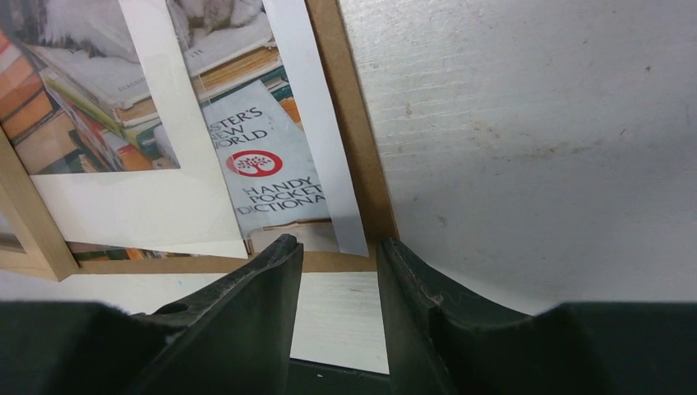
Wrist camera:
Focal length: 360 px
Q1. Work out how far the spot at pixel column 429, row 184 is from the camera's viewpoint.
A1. Approximately 0.132 m.

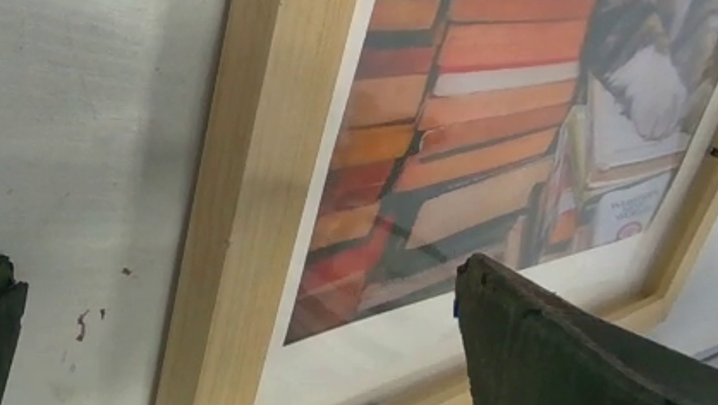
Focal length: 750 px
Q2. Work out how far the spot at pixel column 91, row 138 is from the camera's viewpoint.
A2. Approximately 0.144 m.

